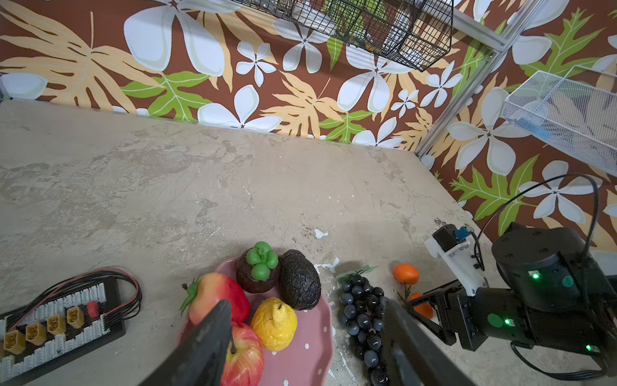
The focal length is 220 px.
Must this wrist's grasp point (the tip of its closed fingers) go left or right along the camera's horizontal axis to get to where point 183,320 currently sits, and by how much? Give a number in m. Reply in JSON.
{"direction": "left", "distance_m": 0.158}

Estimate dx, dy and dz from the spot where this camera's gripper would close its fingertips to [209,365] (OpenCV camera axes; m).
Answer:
(-0.035, 0.008, -0.018)

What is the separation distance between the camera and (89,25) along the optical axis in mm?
404

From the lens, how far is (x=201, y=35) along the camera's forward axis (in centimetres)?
46.1

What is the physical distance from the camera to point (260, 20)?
471mm

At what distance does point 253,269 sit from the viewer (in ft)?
0.925

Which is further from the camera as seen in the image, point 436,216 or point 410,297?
point 436,216

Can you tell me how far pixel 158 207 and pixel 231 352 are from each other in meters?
0.262

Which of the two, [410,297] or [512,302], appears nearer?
[512,302]

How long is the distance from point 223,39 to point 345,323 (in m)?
0.574

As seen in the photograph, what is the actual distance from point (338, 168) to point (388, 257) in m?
0.267

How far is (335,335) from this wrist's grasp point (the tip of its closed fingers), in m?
0.276

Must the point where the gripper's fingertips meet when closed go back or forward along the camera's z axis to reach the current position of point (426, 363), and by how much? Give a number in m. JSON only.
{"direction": "back", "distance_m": 0.032}

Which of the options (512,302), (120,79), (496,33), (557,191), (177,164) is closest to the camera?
(512,302)

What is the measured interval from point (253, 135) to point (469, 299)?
1.801 ft

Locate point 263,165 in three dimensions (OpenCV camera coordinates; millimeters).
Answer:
(-105, -57, 522)

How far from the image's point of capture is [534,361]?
15.98 inches

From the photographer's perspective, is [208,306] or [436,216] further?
[436,216]

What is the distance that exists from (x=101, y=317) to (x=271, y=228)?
0.796 ft

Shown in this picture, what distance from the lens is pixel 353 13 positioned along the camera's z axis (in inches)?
19.18

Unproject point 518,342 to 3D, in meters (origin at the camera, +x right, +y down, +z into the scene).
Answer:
(0.250, 0.168, 0.255)

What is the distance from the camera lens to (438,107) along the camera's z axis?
2.603 ft

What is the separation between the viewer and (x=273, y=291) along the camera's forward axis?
323 millimetres

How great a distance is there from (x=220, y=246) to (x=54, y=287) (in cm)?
18.8

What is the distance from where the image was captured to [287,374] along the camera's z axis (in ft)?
0.877

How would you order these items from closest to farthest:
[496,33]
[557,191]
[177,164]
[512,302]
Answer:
1. [512,302]
2. [177,164]
3. [557,191]
4. [496,33]

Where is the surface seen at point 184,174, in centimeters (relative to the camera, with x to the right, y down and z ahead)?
(-24.2, -2.9, 42.8)
